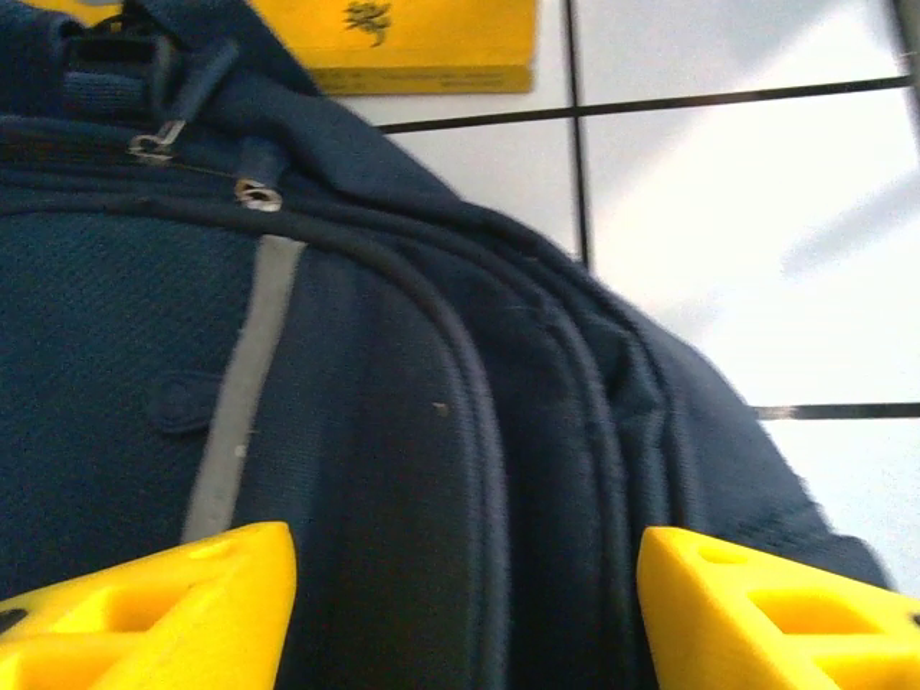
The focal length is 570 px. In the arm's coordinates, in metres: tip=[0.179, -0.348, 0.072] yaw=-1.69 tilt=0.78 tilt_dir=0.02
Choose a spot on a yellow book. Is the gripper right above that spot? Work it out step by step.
Yellow book: at (388, 46)
Where the gripper would land: (465, 555)
Offset right in the picture ≈ -0.031 m
Offset up in the picture ≈ 0.156 m
Picture right, in the arm's axes = (cos(yaw), sin(yaw)) = (cos(-1.69), sin(-1.69)) = (-0.119, -0.993)
Picture up, in the arm's axes = (-sin(yaw), cos(yaw)) = (0.993, -0.119)
Move = offset right × picture right + offset up × picture up = -0.031 × (-0.119, -0.993) + 0.156 × (0.993, -0.119) = (0.159, 0.012) m
New position = tip + move = (0.179, -0.348) + (0.159, 0.012) = (0.338, -0.336) m
Distance to move = √(0.159² + 0.012²) = 0.159 m
Lined up (within 0.02 m)? 0.159 ≥ 0.02, so no
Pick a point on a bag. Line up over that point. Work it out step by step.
Bag: at (263, 324)
Where the gripper would land: (465, 555)
Offset right in the picture ≈ -0.040 m
Offset up in the picture ≈ 0.043 m
Picture right, in the arm's axes = (cos(yaw), sin(yaw)) = (cos(-1.69), sin(-1.69)) = (-0.119, -0.993)
Picture up, in the arm's axes = (-sin(yaw), cos(yaw)) = (0.993, -0.119)
Move = offset right × picture right + offset up × picture up = -0.040 × (-0.119, -0.993) + 0.043 × (0.993, -0.119) = (0.047, 0.035) m
New position = tip + move = (0.179, -0.348) + (0.047, 0.035) = (0.226, -0.313) m
Distance to move = √(0.047² + 0.035²) = 0.059 m
Lined up to begin with (within 0.02 m)? 0.059 ≥ 0.02, so no
